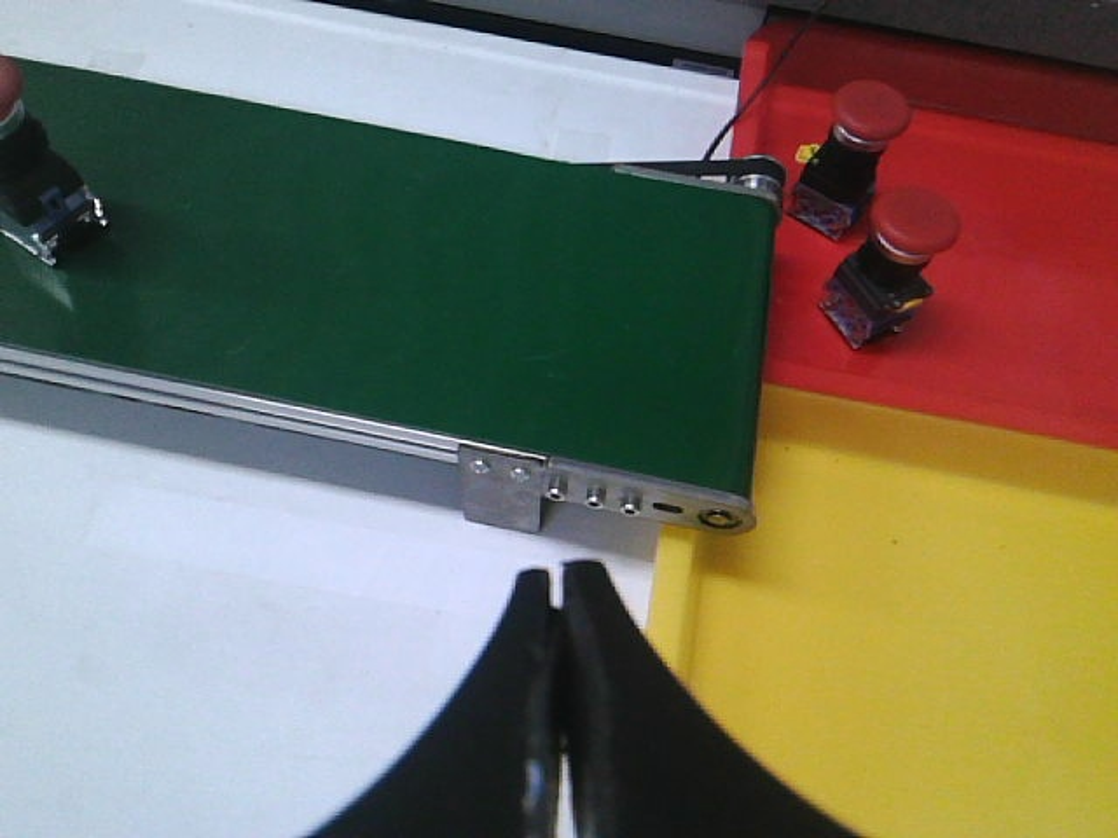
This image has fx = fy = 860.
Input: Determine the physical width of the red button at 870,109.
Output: around 3.6 centimeters
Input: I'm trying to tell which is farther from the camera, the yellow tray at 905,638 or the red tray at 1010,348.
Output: the red tray
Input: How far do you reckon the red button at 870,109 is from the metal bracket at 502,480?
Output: around 25.3 centimeters
